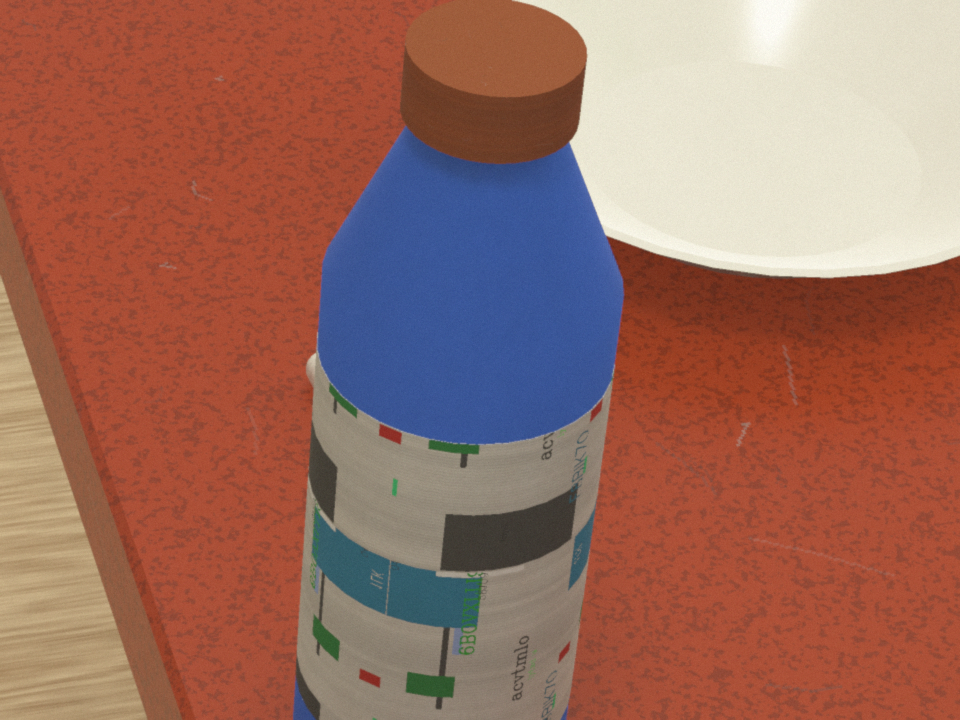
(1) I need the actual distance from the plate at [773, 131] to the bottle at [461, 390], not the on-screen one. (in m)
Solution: 0.270 meters.
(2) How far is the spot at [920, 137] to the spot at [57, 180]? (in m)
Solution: 0.209 meters.
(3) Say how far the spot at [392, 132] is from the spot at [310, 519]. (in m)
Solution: 0.220 meters.
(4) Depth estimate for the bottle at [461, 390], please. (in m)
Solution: 0.552 meters.
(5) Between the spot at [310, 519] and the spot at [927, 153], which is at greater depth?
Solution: The spot at [927, 153].
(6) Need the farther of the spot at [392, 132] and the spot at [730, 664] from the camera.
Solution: The spot at [392, 132].
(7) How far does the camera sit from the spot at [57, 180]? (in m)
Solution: 0.770 meters.
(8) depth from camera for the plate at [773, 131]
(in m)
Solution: 0.804 meters.
